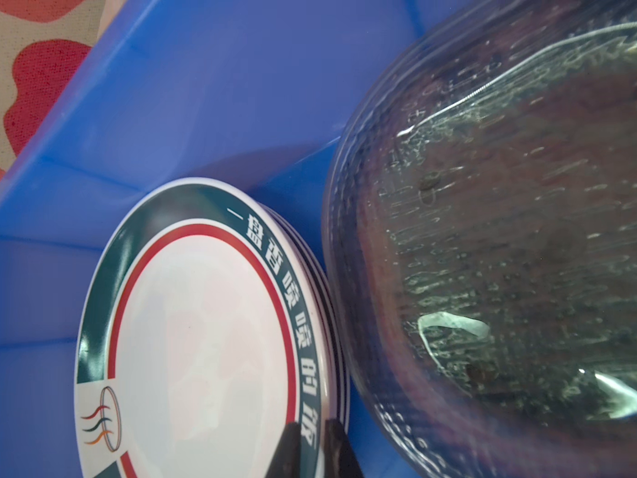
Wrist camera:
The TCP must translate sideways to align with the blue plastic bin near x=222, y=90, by 32 mm to the left.
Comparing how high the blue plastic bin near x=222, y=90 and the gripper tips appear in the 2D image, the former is higher.
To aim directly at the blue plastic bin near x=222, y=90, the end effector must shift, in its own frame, up.
